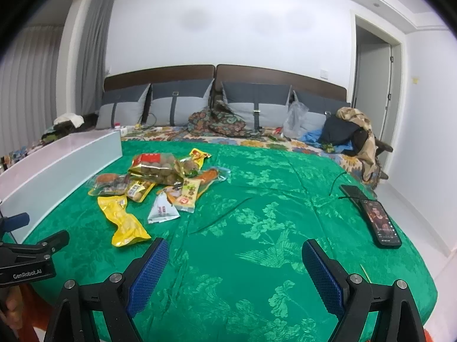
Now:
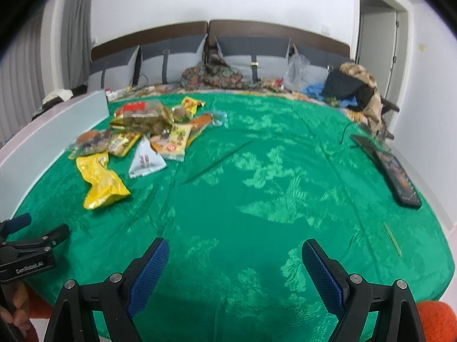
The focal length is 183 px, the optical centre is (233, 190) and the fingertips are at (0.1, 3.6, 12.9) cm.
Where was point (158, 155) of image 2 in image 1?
[173, 206]
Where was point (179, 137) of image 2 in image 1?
[190, 191]
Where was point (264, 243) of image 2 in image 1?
[257, 282]
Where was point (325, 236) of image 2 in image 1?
[306, 277]
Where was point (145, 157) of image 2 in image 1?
[162, 208]
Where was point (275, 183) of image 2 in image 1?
[267, 235]
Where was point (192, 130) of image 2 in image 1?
[200, 185]
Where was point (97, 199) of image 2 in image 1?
[123, 239]
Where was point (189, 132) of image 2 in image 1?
[198, 187]
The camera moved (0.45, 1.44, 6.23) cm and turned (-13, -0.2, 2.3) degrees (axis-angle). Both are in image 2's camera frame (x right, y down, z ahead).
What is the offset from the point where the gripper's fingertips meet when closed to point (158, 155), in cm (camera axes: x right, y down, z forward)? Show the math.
Match in image 1: (173, 206)
Lens distortion: too large to triangulate
Depth by eye ≈ 25.1 cm
Right of the camera ≈ -11.1 cm
Down from the camera ≈ -5.2 cm
From the fingertips = (right, down, depth) − fingertips = (-11.1, -5.2, 25.1) − (0.1, 3.6, 12.9) = (-11.2, -8.8, 12.2) cm
Would the fingertips close on that exact spot? no
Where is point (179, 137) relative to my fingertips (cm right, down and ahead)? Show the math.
Match in image 1: (190, 191)
Lens distortion: too large to triangulate
Depth by eye ≈ 28.5 cm
Right of the camera ≈ -9.0 cm
Down from the camera ≈ -8.8 cm
From the fingertips = (right, down, depth) − fingertips = (-9.0, -8.8, 28.5) − (0.1, 3.6, 12.9) = (-9.1, -12.4, 15.6) cm
Would the fingertips close on that exact spot? no
